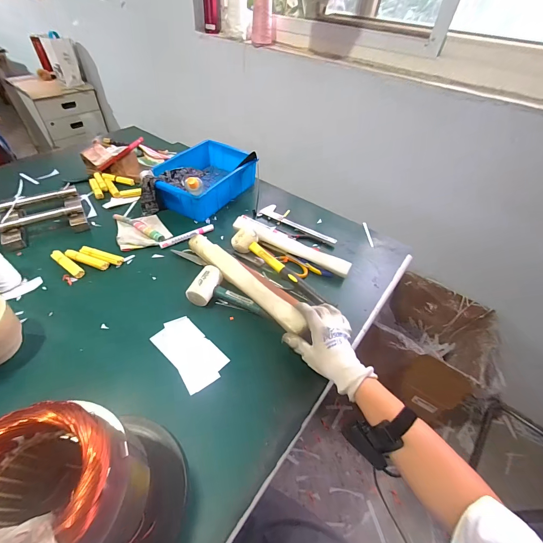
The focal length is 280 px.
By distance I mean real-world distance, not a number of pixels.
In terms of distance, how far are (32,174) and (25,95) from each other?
167.0 cm

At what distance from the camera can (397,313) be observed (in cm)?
132.7

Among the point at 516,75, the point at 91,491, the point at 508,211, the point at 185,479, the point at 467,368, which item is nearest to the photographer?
the point at 91,491

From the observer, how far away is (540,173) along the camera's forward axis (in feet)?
3.114

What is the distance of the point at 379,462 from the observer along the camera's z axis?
41.6cm

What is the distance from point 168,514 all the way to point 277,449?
157mm

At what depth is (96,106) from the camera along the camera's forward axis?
2163 millimetres

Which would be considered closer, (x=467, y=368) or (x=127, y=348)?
(x=127, y=348)

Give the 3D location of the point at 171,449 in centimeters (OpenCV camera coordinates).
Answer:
(-13.8, 24.5, 38.2)

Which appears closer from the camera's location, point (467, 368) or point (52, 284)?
point (52, 284)

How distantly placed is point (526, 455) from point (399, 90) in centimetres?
151.0

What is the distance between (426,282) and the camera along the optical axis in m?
1.137

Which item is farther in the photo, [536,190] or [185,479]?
[536,190]

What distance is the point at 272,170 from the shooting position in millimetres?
1418

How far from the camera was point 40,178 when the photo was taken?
0.860 m

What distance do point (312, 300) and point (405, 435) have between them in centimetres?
27.9

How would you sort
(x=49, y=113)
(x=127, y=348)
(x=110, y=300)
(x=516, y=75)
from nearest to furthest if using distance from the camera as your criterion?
(x=127, y=348) < (x=110, y=300) < (x=516, y=75) < (x=49, y=113)

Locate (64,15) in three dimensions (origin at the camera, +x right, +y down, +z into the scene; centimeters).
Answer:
(-140.9, -173.5, 191.1)

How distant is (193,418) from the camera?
1.402 feet

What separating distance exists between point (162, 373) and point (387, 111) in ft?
3.747

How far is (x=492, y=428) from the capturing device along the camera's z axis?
1260mm

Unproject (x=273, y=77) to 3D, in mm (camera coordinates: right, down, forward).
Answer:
(4, -790, 1171)

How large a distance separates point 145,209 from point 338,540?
83.6 cm
